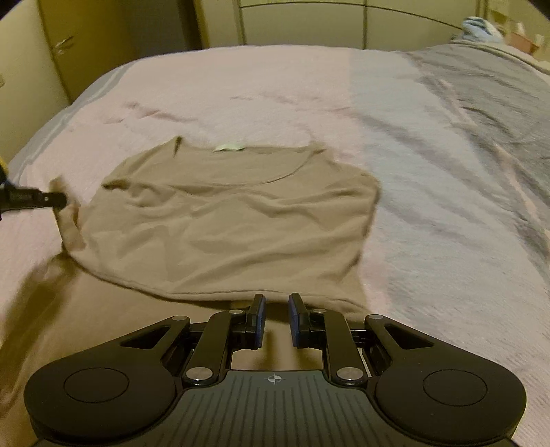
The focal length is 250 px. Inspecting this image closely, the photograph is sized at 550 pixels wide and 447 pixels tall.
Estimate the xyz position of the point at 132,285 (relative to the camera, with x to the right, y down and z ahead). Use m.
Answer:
(-0.131, 0.042, 0.226)

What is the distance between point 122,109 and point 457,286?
0.783 metres

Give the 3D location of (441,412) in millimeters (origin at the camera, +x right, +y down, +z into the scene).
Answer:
(39, 37, 37)

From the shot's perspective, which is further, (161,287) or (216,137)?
(216,137)

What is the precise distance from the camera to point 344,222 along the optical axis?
24.4cm

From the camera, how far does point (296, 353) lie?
0.178 meters

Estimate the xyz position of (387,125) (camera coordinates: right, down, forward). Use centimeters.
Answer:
(19.6, -18.8, 35.0)

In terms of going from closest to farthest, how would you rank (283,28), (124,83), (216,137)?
(216,137)
(124,83)
(283,28)

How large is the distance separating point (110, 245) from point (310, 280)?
0.739ft

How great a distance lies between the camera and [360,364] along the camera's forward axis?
0.061 m

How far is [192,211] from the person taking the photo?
0.909 ft

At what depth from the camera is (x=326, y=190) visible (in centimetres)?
27.1

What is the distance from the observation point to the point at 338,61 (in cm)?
57.9

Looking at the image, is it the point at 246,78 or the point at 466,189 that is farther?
the point at 246,78

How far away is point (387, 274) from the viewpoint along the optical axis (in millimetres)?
208

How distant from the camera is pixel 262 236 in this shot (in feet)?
0.792

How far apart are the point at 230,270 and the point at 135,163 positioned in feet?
0.852

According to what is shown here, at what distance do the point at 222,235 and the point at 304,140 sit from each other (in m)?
0.194

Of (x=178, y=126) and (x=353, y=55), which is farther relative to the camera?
(x=353, y=55)

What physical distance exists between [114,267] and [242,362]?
17.0 centimetres

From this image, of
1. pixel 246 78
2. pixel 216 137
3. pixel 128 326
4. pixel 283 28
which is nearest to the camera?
pixel 128 326

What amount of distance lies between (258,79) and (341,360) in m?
0.611

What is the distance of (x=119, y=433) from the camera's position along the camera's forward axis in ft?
0.113
